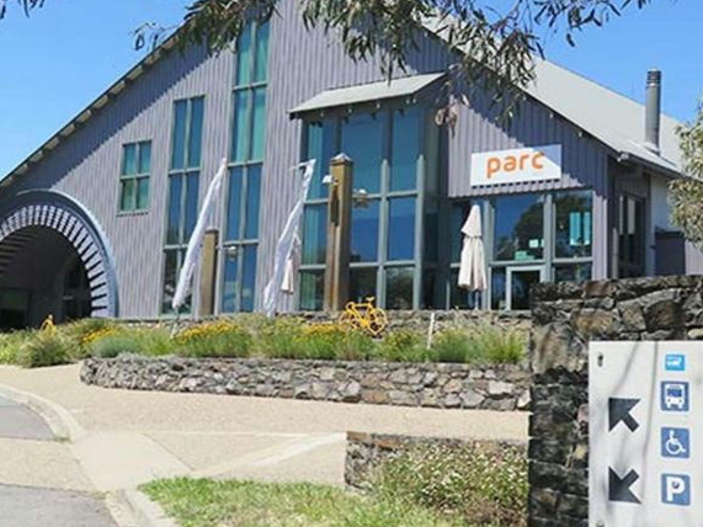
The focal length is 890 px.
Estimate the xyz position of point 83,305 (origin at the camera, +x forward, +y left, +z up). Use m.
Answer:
(36.95, 11.01, -1.75)

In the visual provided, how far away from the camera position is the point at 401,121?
22978 millimetres

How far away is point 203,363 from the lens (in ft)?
57.9

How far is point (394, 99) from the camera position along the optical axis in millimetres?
22369

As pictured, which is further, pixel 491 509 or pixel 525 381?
pixel 525 381

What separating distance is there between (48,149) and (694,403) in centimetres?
3259

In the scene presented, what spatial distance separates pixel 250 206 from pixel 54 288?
1452 cm

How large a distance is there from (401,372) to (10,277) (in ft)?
83.5

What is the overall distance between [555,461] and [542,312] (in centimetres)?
78

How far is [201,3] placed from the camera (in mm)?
5848

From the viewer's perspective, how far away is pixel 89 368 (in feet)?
64.8

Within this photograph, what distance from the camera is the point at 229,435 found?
12.3 m

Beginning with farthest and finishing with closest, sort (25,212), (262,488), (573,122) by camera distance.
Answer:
(25,212), (573,122), (262,488)

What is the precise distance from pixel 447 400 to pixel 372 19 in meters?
9.03

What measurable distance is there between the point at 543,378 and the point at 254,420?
9.55 metres

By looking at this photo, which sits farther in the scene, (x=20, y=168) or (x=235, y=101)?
(x=20, y=168)

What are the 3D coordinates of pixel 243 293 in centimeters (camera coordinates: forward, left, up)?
(2626, 318, -89)

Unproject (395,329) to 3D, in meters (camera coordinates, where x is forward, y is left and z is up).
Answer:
(18.24, -0.91, -1.35)

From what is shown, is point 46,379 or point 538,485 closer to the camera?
point 538,485

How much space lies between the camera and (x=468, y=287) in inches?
791

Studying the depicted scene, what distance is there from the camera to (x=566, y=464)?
14.8 ft

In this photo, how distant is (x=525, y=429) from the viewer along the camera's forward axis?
11.5m

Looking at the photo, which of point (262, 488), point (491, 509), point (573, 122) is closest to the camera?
point (491, 509)
